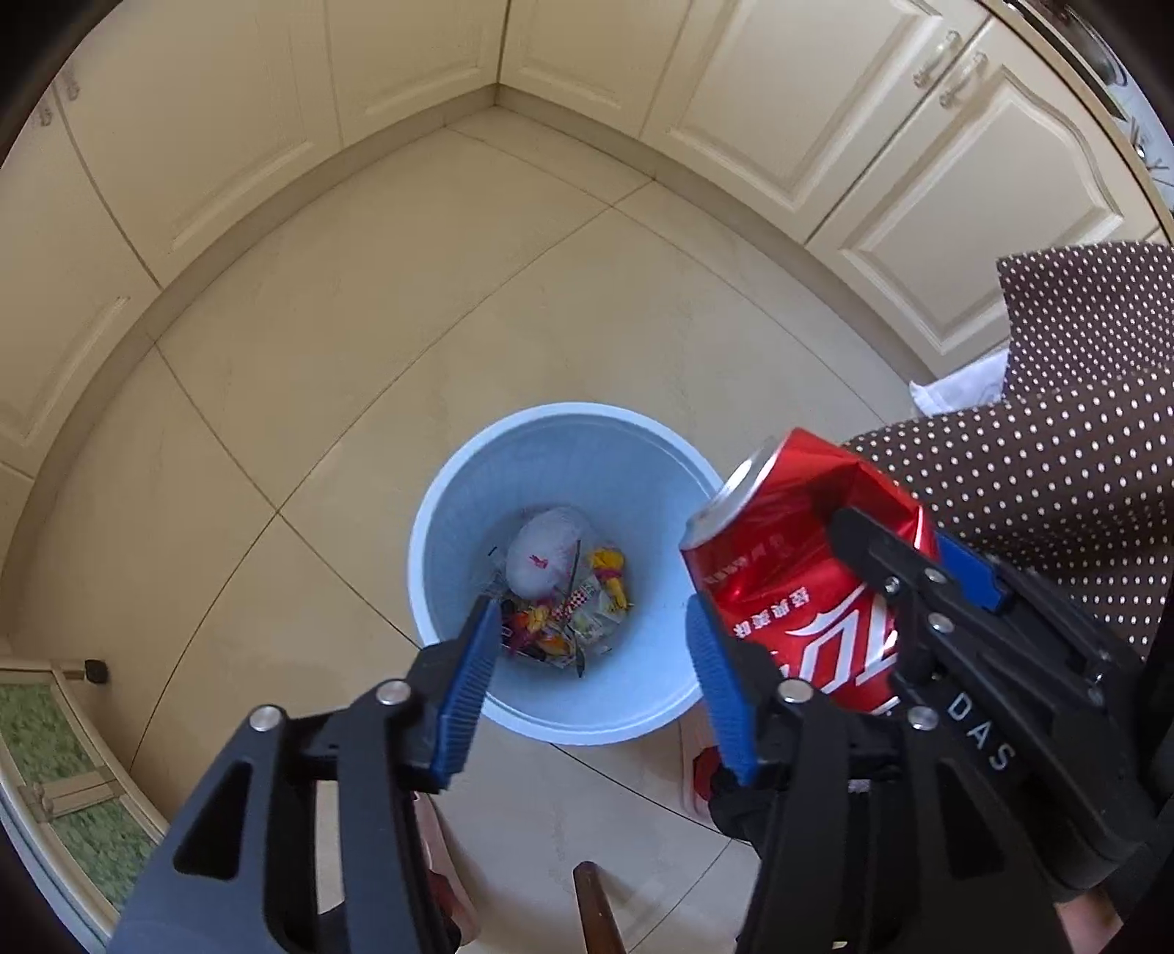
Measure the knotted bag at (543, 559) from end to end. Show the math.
Real size ≈ 11.6 cm
Endpoints: (520, 597), (574, 508)
Size in pixels = √((574 − 520)² + (597 − 508)²) = 104 px
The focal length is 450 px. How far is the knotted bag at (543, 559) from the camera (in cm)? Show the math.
Depth = focal length × real size ÷ size in pixels = 450 × 11.6 ÷ 104 = 50.2 cm
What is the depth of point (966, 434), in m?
0.203
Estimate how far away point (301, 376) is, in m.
0.544
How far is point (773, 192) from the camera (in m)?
0.668
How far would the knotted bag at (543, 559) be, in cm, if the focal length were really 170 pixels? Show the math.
Depth = focal length × real size ÷ size in pixels = 170 × 11.6 ÷ 104 = 19.0 cm
